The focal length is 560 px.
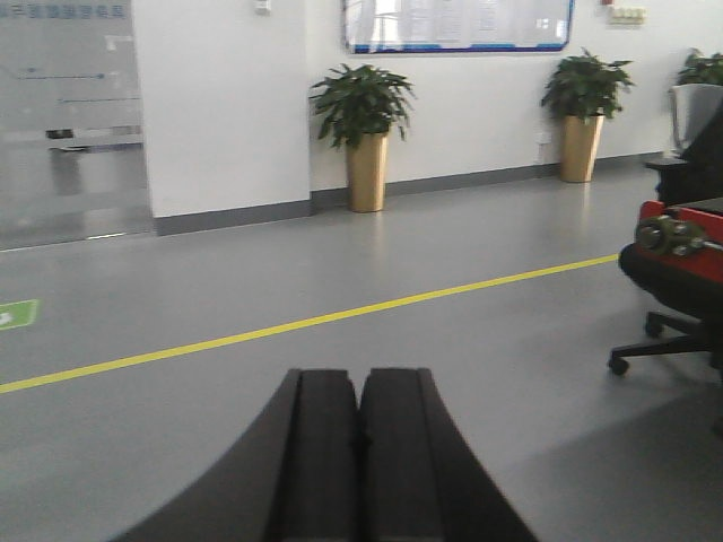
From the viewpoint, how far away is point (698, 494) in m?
1.33

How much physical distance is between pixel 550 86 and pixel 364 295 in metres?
2.95

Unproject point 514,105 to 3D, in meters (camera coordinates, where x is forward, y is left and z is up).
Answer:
(4.391, -1.306, 1.096)

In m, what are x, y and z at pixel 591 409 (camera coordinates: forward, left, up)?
(1.651, -0.714, -0.477)

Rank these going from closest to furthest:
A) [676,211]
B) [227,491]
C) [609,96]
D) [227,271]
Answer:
[227,491], [676,211], [227,271], [609,96]

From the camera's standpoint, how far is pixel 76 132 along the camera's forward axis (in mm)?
3106

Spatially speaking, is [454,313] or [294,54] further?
[294,54]

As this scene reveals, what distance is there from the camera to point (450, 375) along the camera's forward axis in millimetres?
1828

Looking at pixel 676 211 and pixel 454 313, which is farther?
pixel 454 313

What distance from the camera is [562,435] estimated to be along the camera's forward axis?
1543 millimetres

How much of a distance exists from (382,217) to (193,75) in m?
1.41

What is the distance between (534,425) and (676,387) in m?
0.52

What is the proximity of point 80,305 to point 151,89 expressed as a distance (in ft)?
4.62

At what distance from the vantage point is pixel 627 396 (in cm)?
170.6

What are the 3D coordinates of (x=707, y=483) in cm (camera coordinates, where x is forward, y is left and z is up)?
(135.9, -87.1, -57.4)

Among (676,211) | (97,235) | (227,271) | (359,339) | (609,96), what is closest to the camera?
(676,211)

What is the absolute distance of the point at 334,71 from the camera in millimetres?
3736

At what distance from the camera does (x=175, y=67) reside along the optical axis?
3.22 metres

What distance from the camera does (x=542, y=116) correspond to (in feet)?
14.88

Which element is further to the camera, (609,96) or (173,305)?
(609,96)

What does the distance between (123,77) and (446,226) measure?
2019 mm

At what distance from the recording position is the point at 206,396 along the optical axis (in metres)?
1.73

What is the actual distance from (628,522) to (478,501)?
1441 mm
